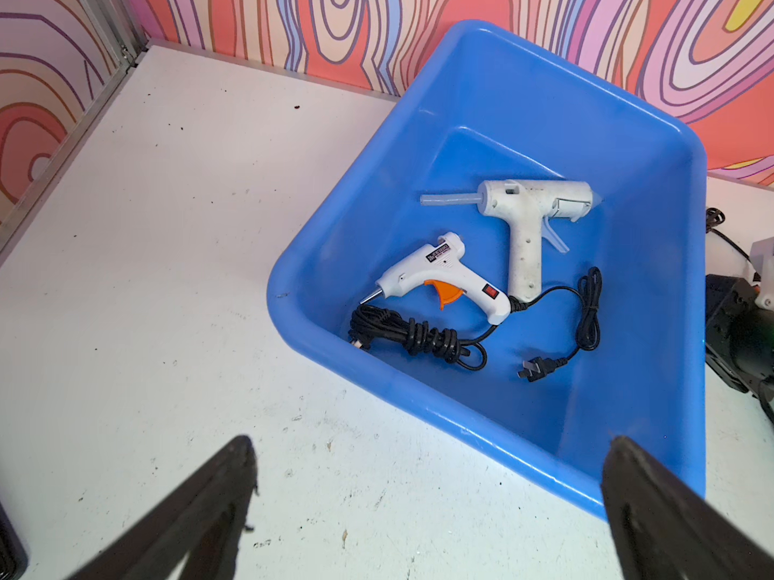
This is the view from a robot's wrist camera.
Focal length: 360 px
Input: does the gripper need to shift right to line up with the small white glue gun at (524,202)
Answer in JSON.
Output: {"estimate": true}
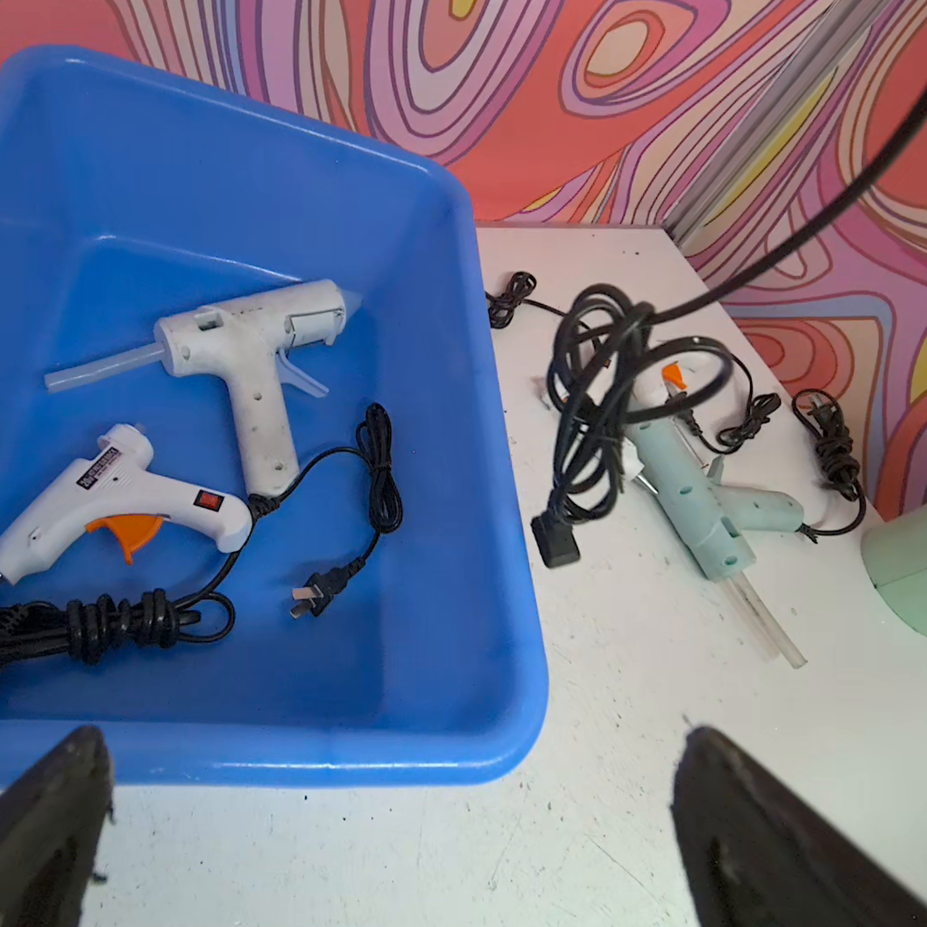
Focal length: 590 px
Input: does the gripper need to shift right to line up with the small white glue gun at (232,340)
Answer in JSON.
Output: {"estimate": false}
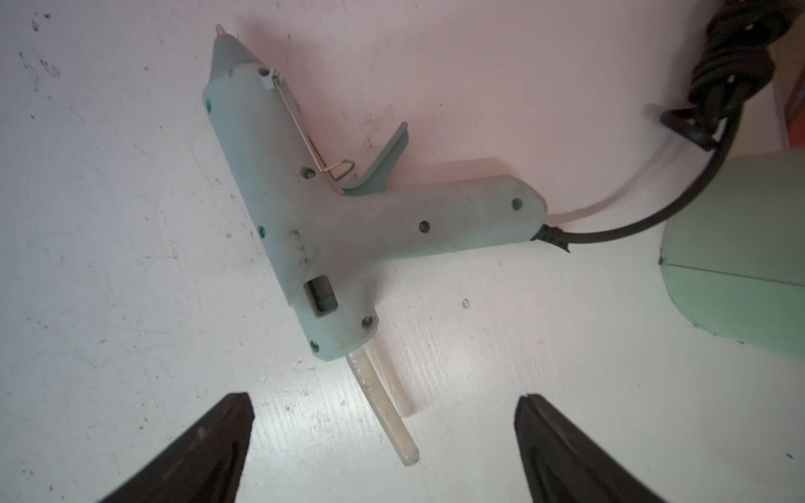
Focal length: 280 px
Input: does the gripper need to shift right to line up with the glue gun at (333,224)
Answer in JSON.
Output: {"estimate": false}
